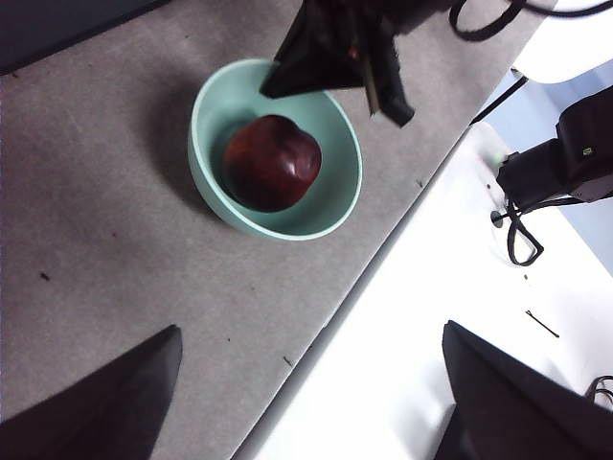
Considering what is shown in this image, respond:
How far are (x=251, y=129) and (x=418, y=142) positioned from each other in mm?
219

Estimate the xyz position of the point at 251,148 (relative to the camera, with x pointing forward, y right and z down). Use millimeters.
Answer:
(267, -38, -51)

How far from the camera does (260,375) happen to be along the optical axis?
0.954ft

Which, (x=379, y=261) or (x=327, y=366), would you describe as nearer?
(x=327, y=366)

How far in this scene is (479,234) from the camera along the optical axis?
44.6 centimetres

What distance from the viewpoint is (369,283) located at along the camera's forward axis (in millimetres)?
358

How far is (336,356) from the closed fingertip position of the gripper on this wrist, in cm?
21.0

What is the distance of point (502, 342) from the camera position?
42.2 centimetres

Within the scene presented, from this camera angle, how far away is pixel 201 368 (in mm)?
272

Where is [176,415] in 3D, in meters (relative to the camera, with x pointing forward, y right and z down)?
(0.258, -0.081, 0.109)

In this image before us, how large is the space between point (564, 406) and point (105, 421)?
86 mm

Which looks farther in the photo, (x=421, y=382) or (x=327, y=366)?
(x=421, y=382)

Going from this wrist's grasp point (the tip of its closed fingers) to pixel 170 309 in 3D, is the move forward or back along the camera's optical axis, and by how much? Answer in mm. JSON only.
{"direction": "forward", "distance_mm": 148}

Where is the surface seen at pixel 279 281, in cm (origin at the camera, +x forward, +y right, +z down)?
(31.5, -2.5, 3.7)

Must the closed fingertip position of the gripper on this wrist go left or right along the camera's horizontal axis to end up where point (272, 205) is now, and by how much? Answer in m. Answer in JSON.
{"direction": "left", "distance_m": 0.028}

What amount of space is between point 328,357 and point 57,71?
0.260 meters

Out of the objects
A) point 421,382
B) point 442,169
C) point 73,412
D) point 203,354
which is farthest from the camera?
point 442,169

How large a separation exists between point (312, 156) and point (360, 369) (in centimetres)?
16.5

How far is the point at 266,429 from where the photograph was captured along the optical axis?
282mm

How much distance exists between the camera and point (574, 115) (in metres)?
0.409

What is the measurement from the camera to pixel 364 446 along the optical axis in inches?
12.39

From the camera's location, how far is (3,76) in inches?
10.03

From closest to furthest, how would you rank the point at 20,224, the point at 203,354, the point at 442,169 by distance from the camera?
the point at 20,224 < the point at 203,354 < the point at 442,169

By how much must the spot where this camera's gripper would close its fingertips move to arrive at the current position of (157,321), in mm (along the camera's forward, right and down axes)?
(143, -96, 26)

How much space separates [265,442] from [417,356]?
5.75 inches

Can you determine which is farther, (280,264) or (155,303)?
(280,264)

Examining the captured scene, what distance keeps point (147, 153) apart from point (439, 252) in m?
0.267
